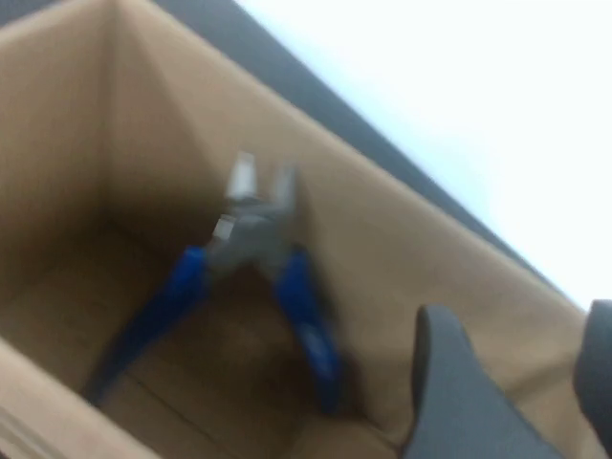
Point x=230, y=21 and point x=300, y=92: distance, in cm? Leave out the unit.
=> 8.3
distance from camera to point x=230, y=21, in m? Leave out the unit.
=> 0.442
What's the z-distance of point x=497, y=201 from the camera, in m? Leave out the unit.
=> 0.381
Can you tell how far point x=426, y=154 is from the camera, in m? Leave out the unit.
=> 0.400
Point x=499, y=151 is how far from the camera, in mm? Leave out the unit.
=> 371
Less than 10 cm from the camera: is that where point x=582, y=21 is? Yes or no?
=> No.
